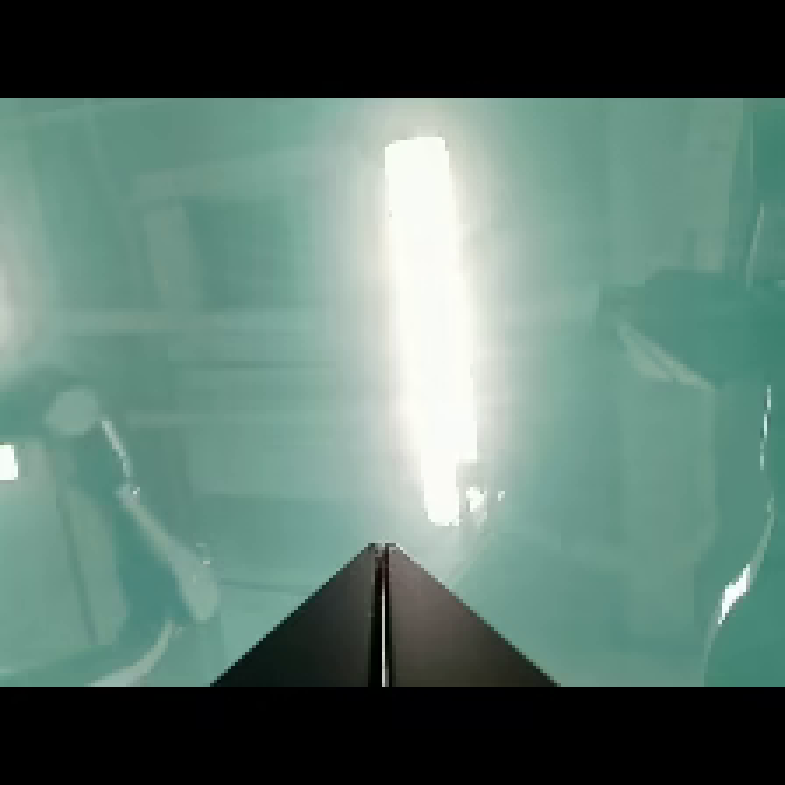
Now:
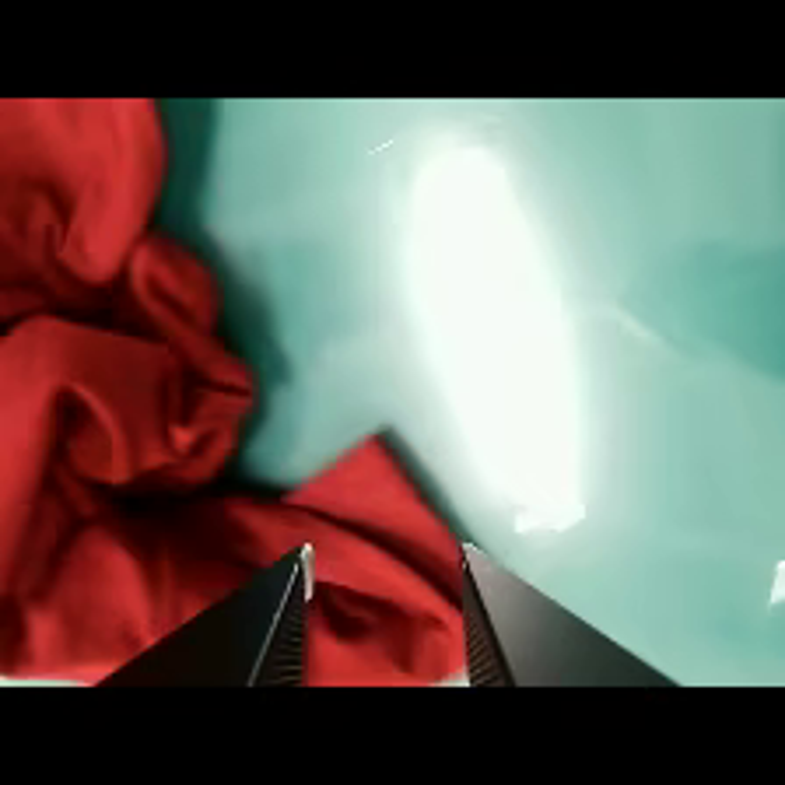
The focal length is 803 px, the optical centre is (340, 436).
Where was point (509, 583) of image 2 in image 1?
on the gripper
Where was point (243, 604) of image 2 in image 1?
on the gripper
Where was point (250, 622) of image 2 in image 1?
on the gripper
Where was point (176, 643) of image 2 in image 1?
on the gripper
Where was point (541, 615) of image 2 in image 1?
on the gripper
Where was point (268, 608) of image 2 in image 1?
on the gripper
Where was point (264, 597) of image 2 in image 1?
on the gripper
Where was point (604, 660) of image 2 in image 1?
on the gripper
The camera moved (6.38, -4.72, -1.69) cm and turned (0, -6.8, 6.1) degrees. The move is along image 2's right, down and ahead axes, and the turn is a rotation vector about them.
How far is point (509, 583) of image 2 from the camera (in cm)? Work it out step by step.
Same point in image 1: it moves with the camera, so can't triangulate
Estimated depth ~ 16.8 cm
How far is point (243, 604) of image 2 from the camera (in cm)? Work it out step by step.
Same point in image 1: it moves with the camera, so can't triangulate
Estimated depth ~ 15.9 cm
